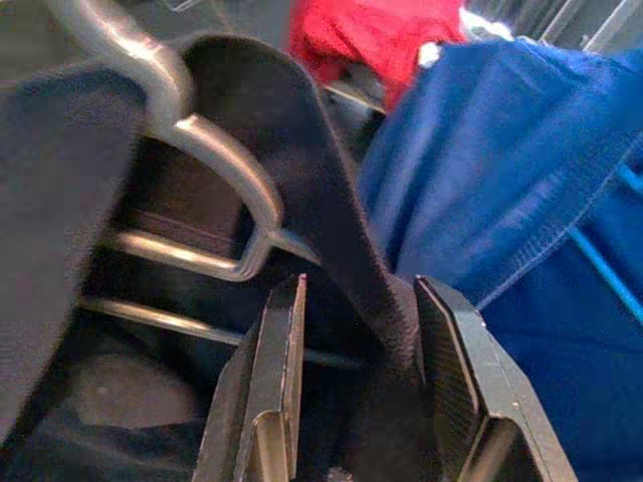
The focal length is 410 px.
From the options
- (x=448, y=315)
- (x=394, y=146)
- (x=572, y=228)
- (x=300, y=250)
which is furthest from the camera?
(x=394, y=146)

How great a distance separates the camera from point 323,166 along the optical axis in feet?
0.294

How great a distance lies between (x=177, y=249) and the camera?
0.376ft

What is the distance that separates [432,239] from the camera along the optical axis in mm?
340

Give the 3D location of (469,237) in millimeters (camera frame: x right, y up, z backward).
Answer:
(117, -1, -318)

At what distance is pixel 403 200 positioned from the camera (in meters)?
0.359

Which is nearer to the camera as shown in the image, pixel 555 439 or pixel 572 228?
pixel 555 439

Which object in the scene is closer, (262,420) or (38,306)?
(262,420)

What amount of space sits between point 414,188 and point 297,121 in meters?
0.274

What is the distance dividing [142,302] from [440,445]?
0.321ft

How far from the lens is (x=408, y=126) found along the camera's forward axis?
1.135ft

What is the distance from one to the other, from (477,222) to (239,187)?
25.8cm

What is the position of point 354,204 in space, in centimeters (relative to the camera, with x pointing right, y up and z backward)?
(0.7, 0.7, -9.1)

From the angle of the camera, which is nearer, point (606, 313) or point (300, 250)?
point (300, 250)

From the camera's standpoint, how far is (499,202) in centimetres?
29.7

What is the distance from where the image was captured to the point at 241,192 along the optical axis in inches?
3.79

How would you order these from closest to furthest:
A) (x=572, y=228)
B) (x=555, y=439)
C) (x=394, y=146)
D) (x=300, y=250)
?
(x=555, y=439) < (x=300, y=250) < (x=572, y=228) < (x=394, y=146)

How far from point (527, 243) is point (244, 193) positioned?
25.0 cm

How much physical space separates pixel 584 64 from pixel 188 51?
0.874ft

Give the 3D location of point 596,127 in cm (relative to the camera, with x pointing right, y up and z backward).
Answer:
(16.8, 6.7, -24.7)

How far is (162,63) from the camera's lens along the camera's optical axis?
71 millimetres

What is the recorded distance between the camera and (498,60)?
287 millimetres

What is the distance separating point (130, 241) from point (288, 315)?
53mm
